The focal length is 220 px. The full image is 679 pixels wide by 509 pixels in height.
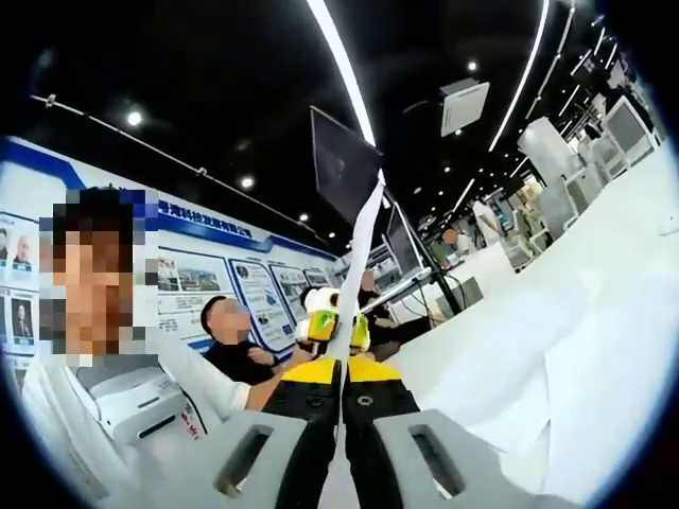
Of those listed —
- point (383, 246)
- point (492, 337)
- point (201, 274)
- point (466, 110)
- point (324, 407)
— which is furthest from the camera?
point (383, 246)

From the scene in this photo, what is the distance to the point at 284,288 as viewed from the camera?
9.570 feet

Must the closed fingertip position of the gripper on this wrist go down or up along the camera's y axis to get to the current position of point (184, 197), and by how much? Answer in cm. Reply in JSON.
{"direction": "up", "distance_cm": 69.3}

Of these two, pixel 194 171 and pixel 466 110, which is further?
pixel 466 110

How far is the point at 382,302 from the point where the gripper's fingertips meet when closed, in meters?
0.561

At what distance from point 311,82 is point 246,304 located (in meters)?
2.348

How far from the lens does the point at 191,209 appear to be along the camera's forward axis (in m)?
1.930

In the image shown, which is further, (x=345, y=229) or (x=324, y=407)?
(x=345, y=229)

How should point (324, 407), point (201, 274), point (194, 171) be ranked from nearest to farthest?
point (324, 407), point (201, 274), point (194, 171)

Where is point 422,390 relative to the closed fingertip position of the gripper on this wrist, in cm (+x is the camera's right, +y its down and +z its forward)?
(10.1, 12.5, 12.0)

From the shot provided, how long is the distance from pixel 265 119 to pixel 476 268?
100.50 inches

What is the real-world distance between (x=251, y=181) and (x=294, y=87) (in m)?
1.432

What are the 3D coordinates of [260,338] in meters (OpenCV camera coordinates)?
(-0.747, 0.764, 1.911)

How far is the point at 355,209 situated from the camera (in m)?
1.046

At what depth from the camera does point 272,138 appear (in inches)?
88.83

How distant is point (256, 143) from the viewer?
222.0 cm

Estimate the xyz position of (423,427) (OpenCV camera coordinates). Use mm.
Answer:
(30, 61, 58)

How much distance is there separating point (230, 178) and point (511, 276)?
10.925 ft

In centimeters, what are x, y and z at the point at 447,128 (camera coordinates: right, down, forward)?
(162.9, -196.0, 269.9)

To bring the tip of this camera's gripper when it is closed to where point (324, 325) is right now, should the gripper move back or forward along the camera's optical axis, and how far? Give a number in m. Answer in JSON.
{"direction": "forward", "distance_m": 0.048}

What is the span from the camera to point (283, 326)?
7.803 feet

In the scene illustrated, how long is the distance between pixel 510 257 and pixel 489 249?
2.007 ft

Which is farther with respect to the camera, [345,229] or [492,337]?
[345,229]

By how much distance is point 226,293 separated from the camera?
6.067 ft

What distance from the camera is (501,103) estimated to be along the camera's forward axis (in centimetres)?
268.6

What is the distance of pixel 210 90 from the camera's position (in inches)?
52.42

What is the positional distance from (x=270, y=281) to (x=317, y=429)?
9.045 ft
